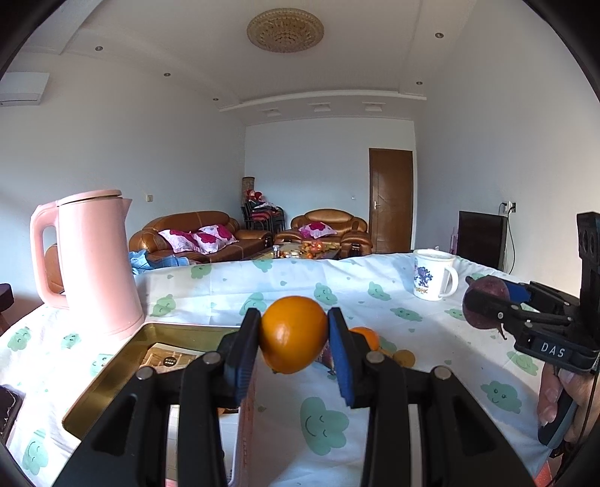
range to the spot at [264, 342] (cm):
10.1
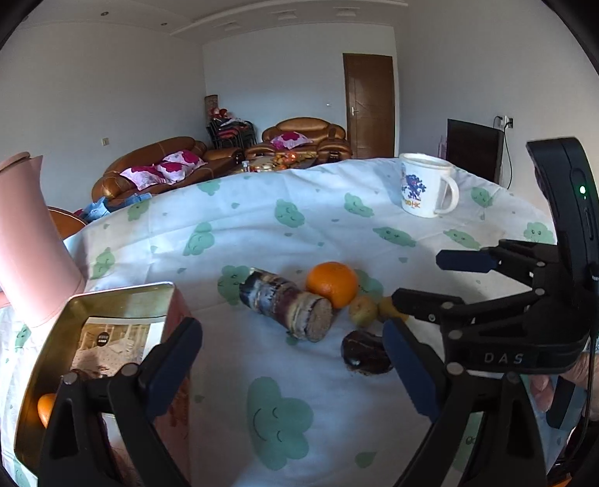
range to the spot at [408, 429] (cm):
10.7
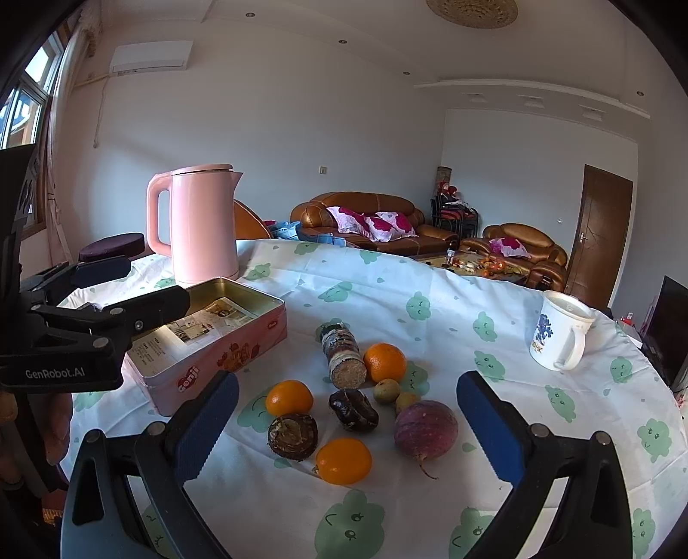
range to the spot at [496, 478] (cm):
15.5
